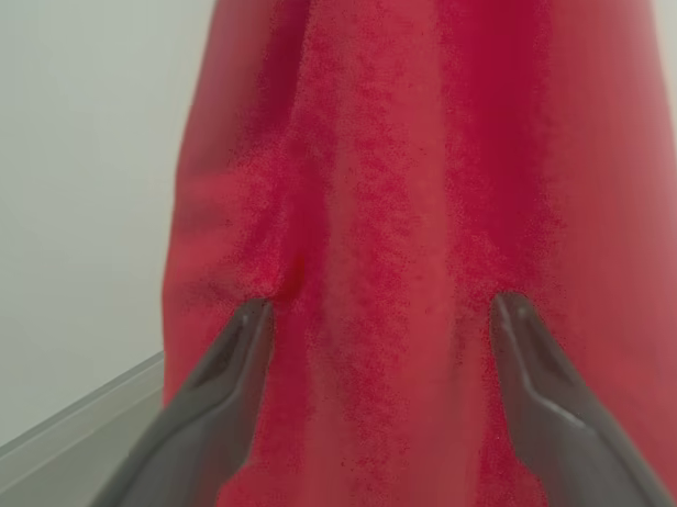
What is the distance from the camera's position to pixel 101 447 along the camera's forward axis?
84.0 cm

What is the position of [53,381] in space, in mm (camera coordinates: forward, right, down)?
(785, -404, 182)

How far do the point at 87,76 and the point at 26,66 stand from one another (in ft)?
0.231

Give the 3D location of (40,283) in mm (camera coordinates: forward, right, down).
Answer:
(742, -397, 40)

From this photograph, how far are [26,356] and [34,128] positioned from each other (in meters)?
0.304

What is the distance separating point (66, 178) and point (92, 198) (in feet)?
0.139

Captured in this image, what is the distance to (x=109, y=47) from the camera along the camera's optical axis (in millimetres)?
729

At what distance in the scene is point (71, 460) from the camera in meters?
0.830

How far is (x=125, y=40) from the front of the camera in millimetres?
741

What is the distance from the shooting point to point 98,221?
0.776m

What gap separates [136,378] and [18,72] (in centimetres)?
46.9

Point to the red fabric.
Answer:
(431, 99)

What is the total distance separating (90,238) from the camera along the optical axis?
0.773 meters

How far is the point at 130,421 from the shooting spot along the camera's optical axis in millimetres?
856

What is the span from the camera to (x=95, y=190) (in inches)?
29.98
